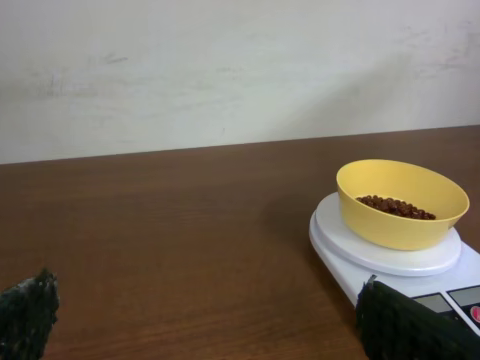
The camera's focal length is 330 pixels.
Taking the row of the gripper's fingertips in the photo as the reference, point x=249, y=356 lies below it.
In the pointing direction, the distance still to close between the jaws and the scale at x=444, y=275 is 16.1 cm.
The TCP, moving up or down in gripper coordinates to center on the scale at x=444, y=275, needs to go 14.0 cm down.
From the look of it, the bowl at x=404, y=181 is 37.1 cm from the camera.
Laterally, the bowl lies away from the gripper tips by 22.1 cm to the right.
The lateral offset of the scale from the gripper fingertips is 21.8 cm to the right.
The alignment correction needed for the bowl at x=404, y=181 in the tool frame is 22.1 cm to the right and 9.2 cm down.
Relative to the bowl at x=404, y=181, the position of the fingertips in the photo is lower.
